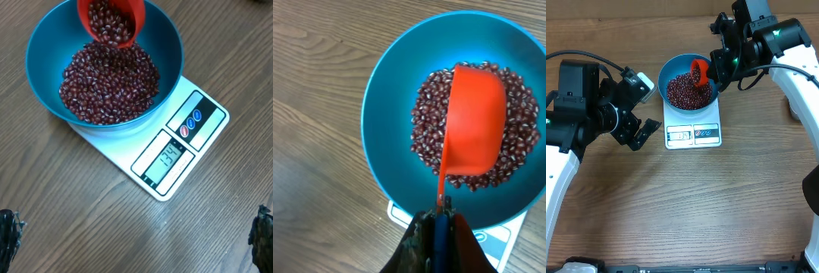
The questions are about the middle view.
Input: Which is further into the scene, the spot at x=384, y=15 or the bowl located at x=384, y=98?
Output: The spot at x=384, y=15 is the farther one.
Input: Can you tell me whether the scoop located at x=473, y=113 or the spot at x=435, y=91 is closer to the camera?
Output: Pretty sure it's the scoop located at x=473, y=113.
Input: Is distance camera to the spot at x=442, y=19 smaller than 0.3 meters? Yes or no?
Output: yes
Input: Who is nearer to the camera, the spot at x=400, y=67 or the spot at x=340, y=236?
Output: That's the spot at x=400, y=67.
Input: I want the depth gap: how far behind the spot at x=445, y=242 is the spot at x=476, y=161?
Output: Around 0.045 meters, I think.
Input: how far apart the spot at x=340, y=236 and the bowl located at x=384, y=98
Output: 0.242 meters or so.
